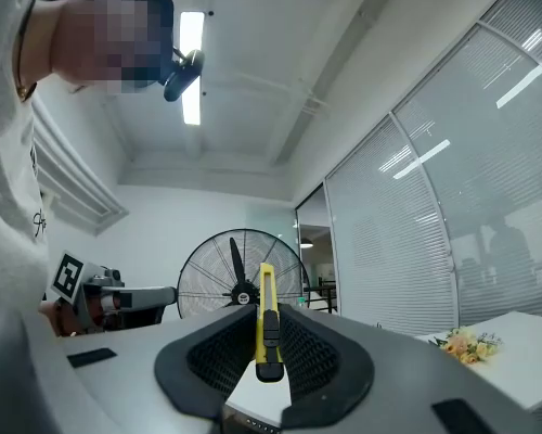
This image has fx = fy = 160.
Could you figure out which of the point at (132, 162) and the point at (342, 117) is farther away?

the point at (132, 162)

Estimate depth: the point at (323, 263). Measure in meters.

approx. 2.94 m

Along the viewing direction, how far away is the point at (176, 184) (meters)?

approx. 2.47 m

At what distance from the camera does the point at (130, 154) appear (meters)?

approx. 2.30 m

